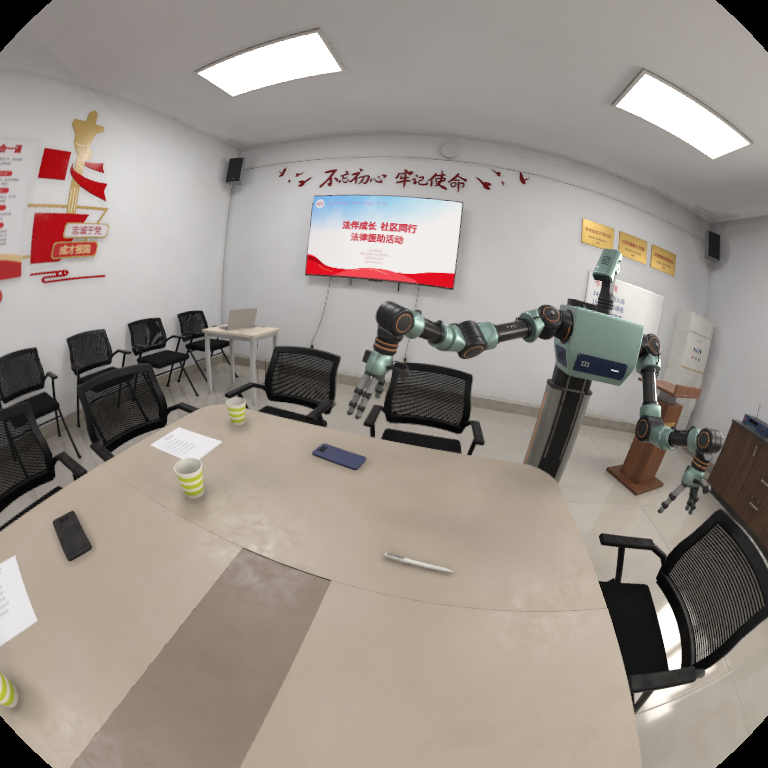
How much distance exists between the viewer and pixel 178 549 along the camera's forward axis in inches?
18.13

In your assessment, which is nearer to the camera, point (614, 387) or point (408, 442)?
point (408, 442)

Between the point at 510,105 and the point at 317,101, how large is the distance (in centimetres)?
186.5

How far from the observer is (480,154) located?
2.654m

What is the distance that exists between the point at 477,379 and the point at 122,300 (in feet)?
13.177

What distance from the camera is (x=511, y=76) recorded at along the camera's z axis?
1.363 meters

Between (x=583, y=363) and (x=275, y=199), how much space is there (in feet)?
12.846

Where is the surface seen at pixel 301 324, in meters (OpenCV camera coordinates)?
(-1.037, -0.748, 3.703)

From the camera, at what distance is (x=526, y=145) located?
2.452 m

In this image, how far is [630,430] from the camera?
3136 millimetres

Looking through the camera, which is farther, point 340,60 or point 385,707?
point 340,60

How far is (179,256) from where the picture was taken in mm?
2858

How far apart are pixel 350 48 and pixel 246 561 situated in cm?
297.1

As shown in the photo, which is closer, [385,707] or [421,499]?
[385,707]

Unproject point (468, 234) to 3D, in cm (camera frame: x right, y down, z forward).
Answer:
(92.4, -163.5, 298.6)

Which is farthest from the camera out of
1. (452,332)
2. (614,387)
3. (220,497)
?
(614,387)

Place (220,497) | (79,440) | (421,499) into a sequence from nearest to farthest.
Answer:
(220,497) < (421,499) < (79,440)

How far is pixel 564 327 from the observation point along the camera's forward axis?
914 mm

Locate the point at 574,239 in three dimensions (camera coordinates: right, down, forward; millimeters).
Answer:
(2145, -1627, 2713)

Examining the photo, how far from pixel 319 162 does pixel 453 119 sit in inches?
66.78

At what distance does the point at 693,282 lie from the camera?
237.0 centimetres

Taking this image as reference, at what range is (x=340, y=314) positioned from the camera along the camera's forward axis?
3561mm

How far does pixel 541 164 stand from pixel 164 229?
14.178 ft
